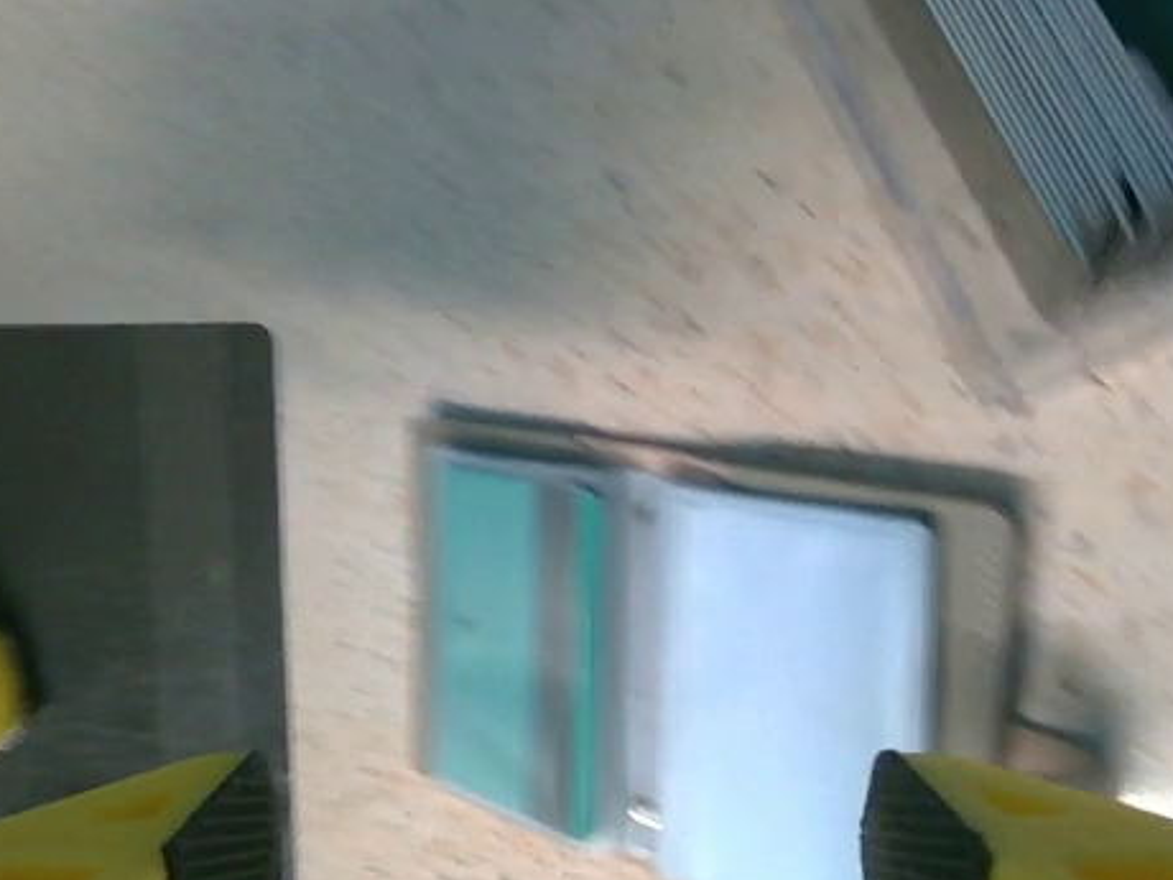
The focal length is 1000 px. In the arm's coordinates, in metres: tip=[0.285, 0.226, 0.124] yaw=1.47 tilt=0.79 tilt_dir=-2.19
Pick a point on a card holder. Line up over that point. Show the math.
Card holder: pixel (682, 641)
Going straight down, the gripper lands at: (992, 572)
Offset right in the picture ≈ -0.062 m
Offset up in the picture ≈ -0.023 m
Picture right, in the arm's axes = (cos(yaw), sin(yaw)) = (cos(1.47), sin(1.47)) = (0.101, 0.995)
Picture up, in the arm's axes = (-sin(yaw), cos(yaw)) = (-0.995, 0.101)
Move = offset right · picture right + offset up · picture up = -0.062 · (0.101, 0.995) + (-0.023) · (-0.995, 0.101) = (0.017, -0.064) m
New position = tip + move = (0.285, 0.226) + (0.017, -0.064) = (0.302, 0.162) m
Distance to move = √(0.017² + (-0.064)²) = 0.066 m
Already lined up (within 0.02 m)? 0.066 ≥ 0.02, so no
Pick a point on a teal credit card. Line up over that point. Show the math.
Teal credit card: pixel (516, 526)
Going straight down, the gripper lands at: (992, 572)
Offset right in the picture ≈ -0.108 m
Offset up in the picture ≈ -0.003 m
Picture right, in the arm's axes = (cos(yaw), sin(yaw)) = (cos(1.47), sin(1.47)) = (0.101, 0.995)
Picture up, in the arm's axes = (-sin(yaw), cos(yaw)) = (-0.995, 0.101)
Move = offset right · picture right + offset up · picture up = -0.108 · (0.101, 0.995) + (-0.003) · (-0.995, 0.101) = (-0.008, -0.108) m
New position = tip + move = (0.285, 0.226) + (-0.008, -0.108) = (0.277, 0.118) m
Distance to move = √((-0.008)² + (-0.108)²) = 0.108 m
Already lined up (within 0.02 m)? 0.108 ≥ 0.02, so no
